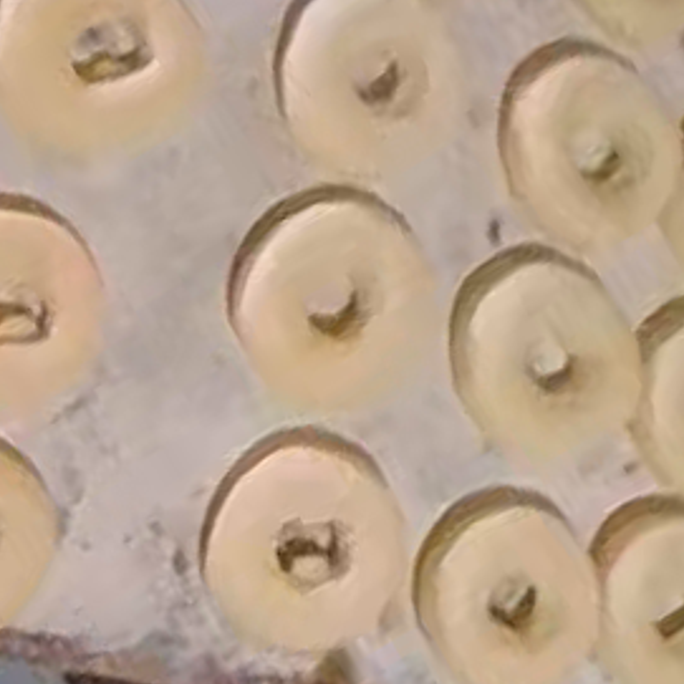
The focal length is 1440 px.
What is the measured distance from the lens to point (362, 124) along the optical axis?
0.634 m

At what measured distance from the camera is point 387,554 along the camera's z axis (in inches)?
24.69

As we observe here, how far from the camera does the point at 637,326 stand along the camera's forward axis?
2.238ft

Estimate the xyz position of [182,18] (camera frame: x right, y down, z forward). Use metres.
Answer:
(-0.068, -0.138, 0.613)

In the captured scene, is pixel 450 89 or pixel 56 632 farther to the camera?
pixel 450 89

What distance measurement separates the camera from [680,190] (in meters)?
0.685

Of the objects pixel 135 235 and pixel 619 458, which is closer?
pixel 135 235

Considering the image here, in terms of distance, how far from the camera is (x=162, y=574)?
0.603m

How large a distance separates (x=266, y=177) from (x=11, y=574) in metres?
0.198

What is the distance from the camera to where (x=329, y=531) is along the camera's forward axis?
61.9 centimetres

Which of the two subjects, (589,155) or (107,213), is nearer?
(107,213)

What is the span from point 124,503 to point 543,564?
0.192m

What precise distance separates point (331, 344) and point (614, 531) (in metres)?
0.163

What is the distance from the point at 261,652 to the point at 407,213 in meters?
0.201

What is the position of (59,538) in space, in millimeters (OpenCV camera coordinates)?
(-117, 81, 591)

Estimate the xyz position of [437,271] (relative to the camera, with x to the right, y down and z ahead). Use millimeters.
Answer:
(43, -32, 646)

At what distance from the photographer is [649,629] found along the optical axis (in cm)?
67.6

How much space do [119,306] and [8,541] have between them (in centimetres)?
10.7

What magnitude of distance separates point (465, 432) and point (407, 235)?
0.091 metres

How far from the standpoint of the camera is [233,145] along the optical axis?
61.8 cm

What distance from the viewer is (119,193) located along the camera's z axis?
605 millimetres
